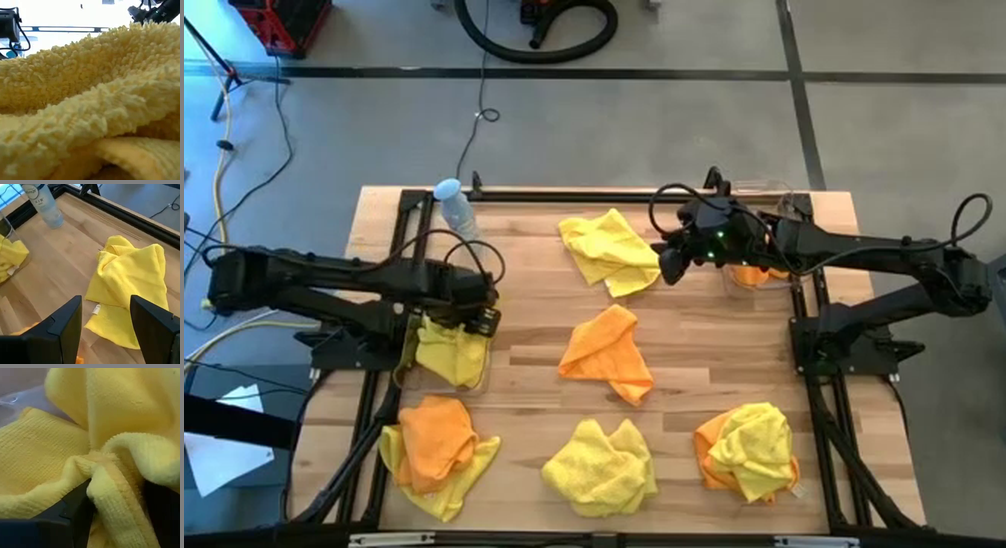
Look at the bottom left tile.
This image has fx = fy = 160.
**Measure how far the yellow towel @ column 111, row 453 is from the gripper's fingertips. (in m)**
I estimate 0.027 metres.

